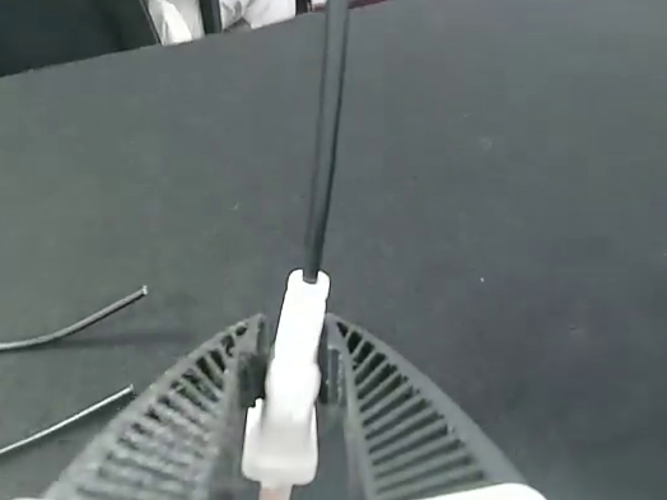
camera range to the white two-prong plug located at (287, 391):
4.8 inches.
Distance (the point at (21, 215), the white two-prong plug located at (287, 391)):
9.3 inches.
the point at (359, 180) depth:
11.0 inches.
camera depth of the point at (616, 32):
12.6 inches.
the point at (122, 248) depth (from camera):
10.8 inches.
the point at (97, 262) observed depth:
10.7 inches.
